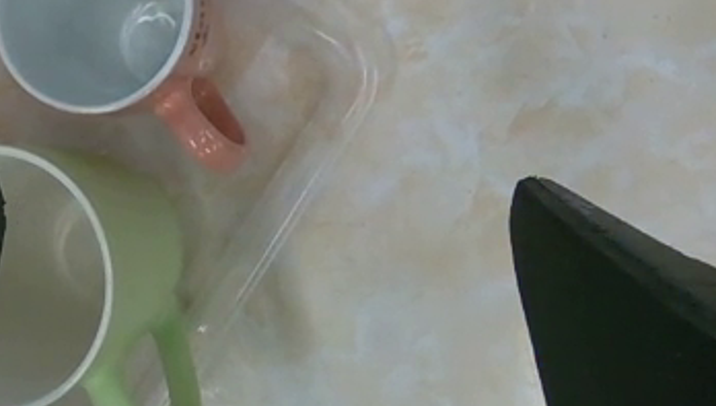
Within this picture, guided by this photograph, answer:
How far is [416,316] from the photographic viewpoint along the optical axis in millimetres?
348

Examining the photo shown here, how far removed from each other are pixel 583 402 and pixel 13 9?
0.748 feet

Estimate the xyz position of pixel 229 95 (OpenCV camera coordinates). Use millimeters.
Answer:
(-52, -43, 353)

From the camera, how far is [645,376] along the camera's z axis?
10.5cm

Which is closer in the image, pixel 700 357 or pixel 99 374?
pixel 700 357

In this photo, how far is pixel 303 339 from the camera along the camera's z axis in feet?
1.163

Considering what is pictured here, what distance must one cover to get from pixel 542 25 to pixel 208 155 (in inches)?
5.38

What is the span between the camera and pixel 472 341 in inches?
13.62

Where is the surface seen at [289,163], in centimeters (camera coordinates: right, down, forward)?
(-2.8, -1.6, 35.1)

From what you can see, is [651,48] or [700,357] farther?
[651,48]

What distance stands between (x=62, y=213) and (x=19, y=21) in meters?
0.097

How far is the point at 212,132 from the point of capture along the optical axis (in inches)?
11.13

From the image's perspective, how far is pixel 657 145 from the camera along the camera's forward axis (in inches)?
13.11

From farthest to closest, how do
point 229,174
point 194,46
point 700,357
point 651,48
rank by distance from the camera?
point 229,174 → point 651,48 → point 194,46 → point 700,357

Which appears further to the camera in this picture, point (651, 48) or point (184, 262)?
point (184, 262)

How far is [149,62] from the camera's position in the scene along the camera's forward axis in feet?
1.166

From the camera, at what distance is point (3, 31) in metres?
0.273

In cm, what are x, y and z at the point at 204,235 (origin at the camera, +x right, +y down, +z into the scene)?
(-6.2, 1.3, 35.7)

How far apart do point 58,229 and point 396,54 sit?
15.4 centimetres

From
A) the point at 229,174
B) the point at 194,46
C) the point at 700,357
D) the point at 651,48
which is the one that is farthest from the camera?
the point at 229,174

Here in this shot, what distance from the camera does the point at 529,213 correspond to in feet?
0.475

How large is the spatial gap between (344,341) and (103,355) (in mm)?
113

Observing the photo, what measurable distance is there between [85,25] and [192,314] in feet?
0.401
